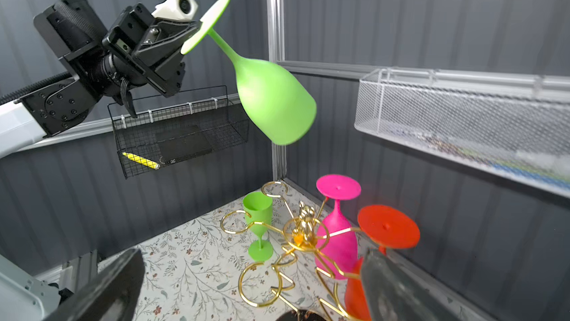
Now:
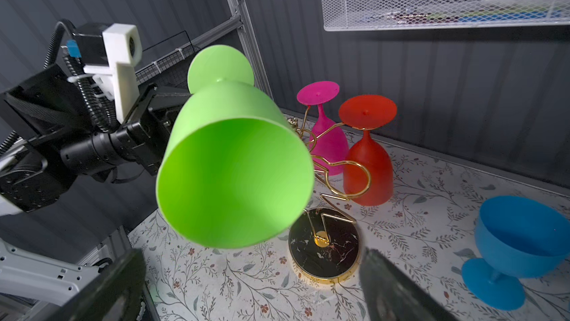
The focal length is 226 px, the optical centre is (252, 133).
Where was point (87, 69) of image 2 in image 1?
moved
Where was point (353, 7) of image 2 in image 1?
[386, 117]
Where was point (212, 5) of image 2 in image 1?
hidden
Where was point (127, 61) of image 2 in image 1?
moved
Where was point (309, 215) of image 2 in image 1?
[299, 317]
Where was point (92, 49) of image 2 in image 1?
moved
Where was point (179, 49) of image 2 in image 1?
[215, 98]
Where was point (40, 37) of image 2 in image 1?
hidden
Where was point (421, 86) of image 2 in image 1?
[441, 212]
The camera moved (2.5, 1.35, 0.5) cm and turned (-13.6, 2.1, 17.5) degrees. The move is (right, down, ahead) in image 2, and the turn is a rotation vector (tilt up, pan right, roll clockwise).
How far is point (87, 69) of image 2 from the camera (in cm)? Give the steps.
Match in image 1: it moved, so can't triangulate
Depth by eye ≈ 21.4 cm
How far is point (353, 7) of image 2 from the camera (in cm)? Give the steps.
Match in image 1: (386, 117)
Lens distortion: small, but non-square pixels can throw off triangulation
Depth by eye ≈ 43.7 cm
